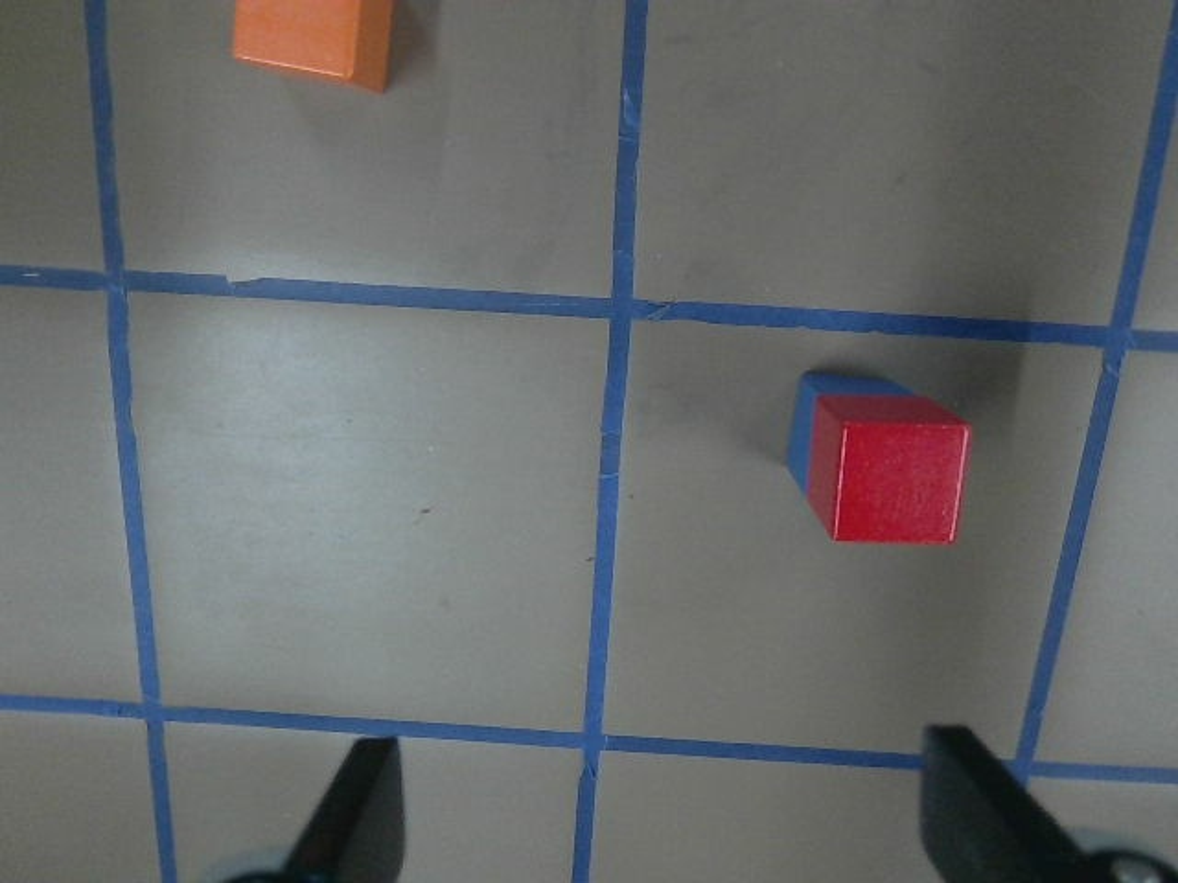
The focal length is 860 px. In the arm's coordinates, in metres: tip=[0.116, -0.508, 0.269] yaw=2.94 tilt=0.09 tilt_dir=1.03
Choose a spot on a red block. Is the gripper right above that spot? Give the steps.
Red block: at (889, 455)
Where the gripper would land: (634, 446)
Offset right in the picture ≈ 0.097 m
Offset up in the picture ≈ 0.016 m
Picture right, in the arm's axes = (cos(yaw), sin(yaw)) = (cos(2.94), sin(2.94)) = (-0.980, 0.200)
Picture up, in the arm's axes = (-sin(yaw), cos(yaw)) = (-0.200, -0.980)
Move = offset right × picture right + offset up × picture up = 0.097 × (-0.980, 0.200) + 0.016 × (-0.200, -0.980) = (-0.098, 0.004) m
New position = tip + move = (0.116, -0.508) + (-0.098, 0.004) = (0.018, -0.504) m
Length of the move = √((-0.098)² + 0.004²) = 0.098 m
Lined up (within 0.02 m)? 0.098 ≥ 0.02, so no
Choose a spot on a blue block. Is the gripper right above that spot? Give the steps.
Blue block: at (816, 385)
Where the gripper would land: (634, 446)
Offset right in the picture ≈ 0.084 m
Offset up in the picture ≈ 0.033 m
Picture right, in the arm's axes = (cos(yaw), sin(yaw)) = (cos(2.94), sin(2.94)) = (-0.980, 0.200)
Picture up, in the arm's axes = (-sin(yaw), cos(yaw)) = (-0.200, -0.980)
Move = offset right × picture right + offset up × picture up = 0.084 × (-0.980, 0.200) + 0.033 × (-0.200, -0.980) = (-0.089, -0.016) m
New position = tip + move = (0.116, -0.508) + (-0.089, -0.016) = (0.027, -0.524) m
Length of the move = √((-0.089)² + (-0.016)²) = 0.090 m
Lined up (within 0.02 m)? 0.090 ≥ 0.02, so no
